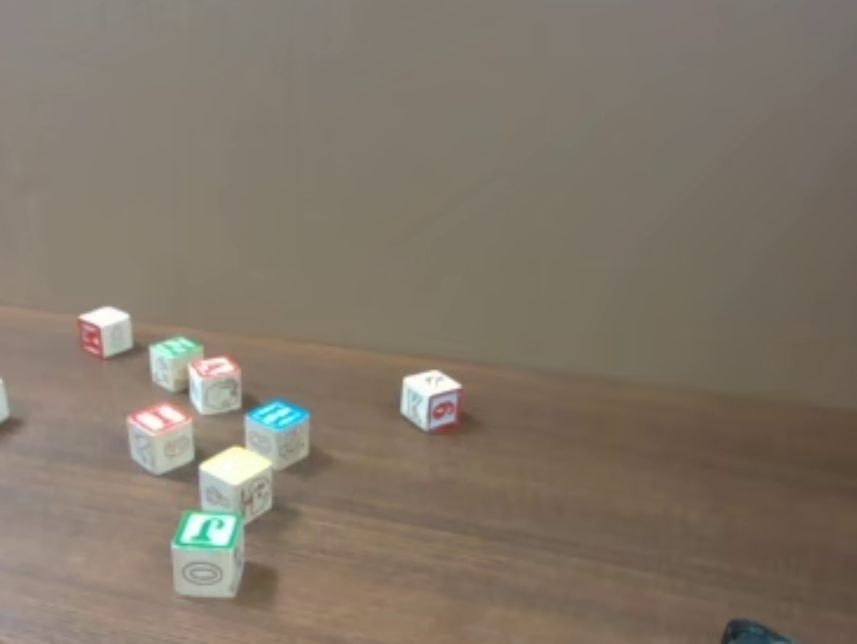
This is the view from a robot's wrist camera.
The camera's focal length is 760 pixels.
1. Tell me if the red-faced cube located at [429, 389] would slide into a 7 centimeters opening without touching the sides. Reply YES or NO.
YES
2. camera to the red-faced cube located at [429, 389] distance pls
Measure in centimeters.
51.8 centimeters
